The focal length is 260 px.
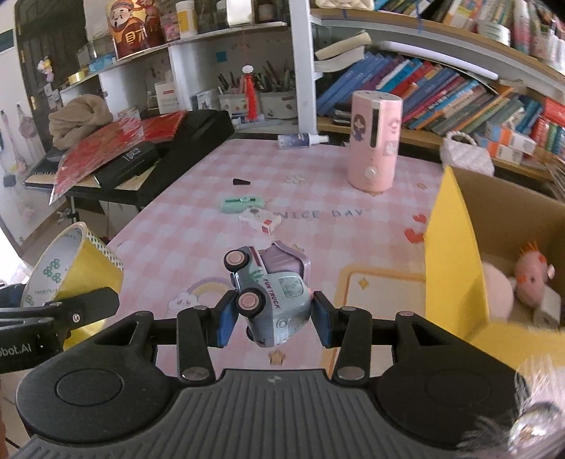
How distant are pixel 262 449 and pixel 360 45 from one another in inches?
26.43

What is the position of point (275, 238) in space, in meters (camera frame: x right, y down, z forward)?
(0.005, 0.007, 0.358)

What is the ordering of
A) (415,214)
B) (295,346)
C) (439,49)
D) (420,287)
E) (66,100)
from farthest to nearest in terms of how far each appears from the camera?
(66,100), (439,49), (415,214), (420,287), (295,346)

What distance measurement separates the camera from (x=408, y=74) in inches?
19.04

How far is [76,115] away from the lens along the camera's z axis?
0.756 m

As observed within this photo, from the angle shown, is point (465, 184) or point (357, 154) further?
point (357, 154)

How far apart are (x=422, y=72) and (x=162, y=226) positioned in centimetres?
65.7

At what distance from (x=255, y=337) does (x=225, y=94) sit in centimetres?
84.8

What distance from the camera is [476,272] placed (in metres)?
0.142

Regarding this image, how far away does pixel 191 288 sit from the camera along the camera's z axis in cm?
30.4

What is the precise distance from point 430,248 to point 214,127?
57.0 cm

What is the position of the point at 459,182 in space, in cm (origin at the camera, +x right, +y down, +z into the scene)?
(22.8, -6.2, 25.7)

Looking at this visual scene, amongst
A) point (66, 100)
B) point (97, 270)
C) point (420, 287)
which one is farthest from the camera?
point (66, 100)

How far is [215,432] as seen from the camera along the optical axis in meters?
0.036

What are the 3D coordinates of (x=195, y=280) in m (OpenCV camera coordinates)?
(-0.094, 0.057, 0.312)

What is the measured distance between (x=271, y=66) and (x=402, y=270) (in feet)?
2.376

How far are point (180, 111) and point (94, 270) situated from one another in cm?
70.0

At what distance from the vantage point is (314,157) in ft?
1.786

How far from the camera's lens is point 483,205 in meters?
0.256

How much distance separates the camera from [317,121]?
2.004 feet

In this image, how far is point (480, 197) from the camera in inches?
9.96

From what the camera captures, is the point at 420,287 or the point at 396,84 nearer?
the point at 420,287

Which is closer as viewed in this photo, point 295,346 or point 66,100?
point 295,346
